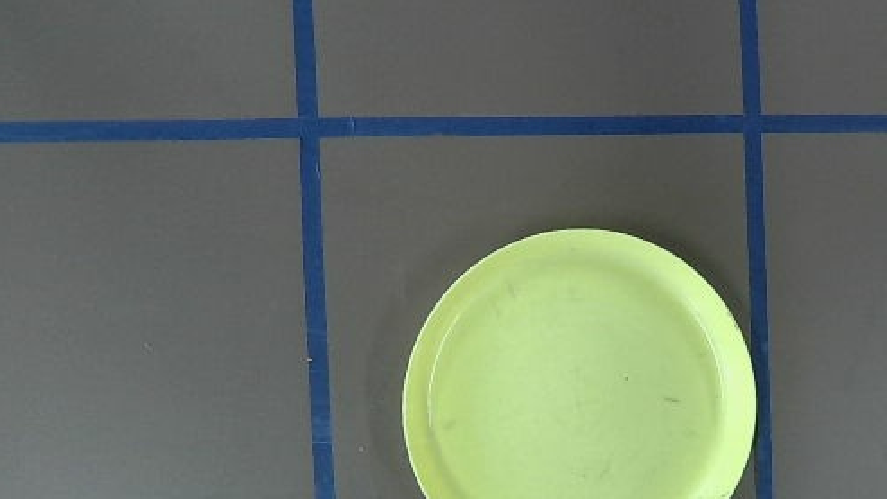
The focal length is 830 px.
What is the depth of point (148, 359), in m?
0.417
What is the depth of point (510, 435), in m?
0.440
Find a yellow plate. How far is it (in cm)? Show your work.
Pixel: (579, 401)
Opposite edges: (403, 407), (755, 407)
Apparent size = 755 - 403 = 352 px
Actual size ≈ 18.6 cm
Depth = focal length × actual size / apparent size = 830 × 18.6 / 352 = 43.9 cm
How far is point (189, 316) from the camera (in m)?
0.419
